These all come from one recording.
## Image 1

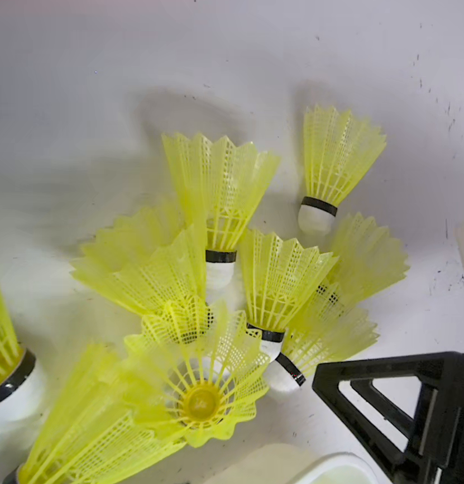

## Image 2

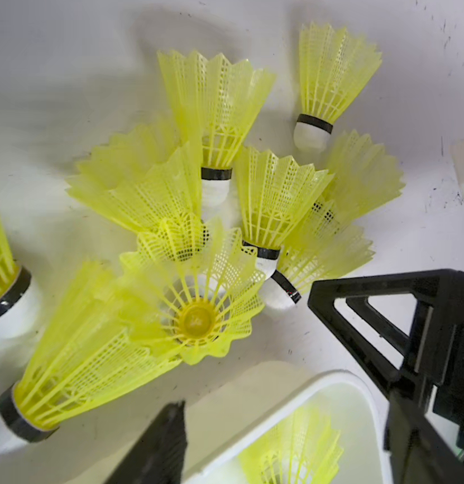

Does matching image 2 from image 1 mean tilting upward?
No.

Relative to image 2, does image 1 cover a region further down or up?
Up.

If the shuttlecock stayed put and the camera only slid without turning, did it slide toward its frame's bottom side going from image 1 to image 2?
Yes.

